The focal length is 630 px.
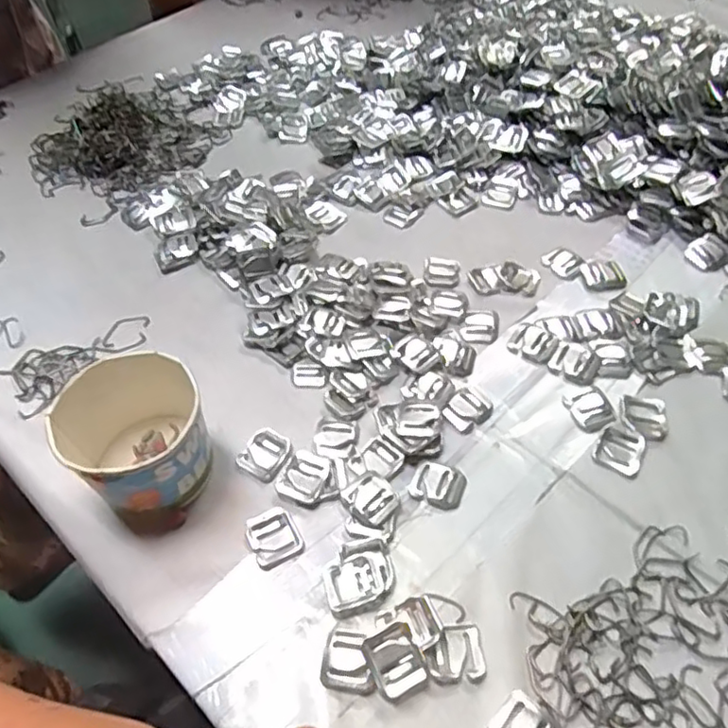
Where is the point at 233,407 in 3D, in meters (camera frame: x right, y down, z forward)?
(-0.102, 0.033, 0.489)

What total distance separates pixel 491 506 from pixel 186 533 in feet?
0.673

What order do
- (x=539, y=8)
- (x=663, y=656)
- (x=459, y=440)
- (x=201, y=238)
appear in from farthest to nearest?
(x=539, y=8) > (x=201, y=238) > (x=459, y=440) > (x=663, y=656)

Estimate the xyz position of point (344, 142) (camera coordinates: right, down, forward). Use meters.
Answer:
(-0.021, -0.239, 0.678)

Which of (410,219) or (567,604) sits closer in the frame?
(567,604)

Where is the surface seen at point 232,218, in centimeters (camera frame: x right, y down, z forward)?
(-12.5, -13.7, 59.6)

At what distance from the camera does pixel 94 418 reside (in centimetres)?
44.1

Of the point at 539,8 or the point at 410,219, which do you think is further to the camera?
the point at 539,8

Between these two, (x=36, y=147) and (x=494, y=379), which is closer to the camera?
(x=494, y=379)

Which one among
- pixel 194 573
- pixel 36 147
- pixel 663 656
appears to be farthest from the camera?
pixel 36 147

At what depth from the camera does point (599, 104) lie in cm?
63.6

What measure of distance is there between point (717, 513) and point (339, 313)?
0.308 meters

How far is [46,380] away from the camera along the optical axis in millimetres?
505

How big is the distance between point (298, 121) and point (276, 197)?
0.487 ft

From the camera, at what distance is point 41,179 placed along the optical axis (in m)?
0.680

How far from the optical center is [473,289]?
0.546 metres

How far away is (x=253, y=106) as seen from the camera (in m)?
0.743

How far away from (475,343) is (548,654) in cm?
23.7

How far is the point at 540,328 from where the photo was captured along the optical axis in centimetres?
51.2

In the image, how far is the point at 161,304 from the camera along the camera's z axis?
55.5cm

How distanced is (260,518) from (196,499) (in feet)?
0.162

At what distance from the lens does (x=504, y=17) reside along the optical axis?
2.701 feet

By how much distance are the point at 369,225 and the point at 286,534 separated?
12.68 inches
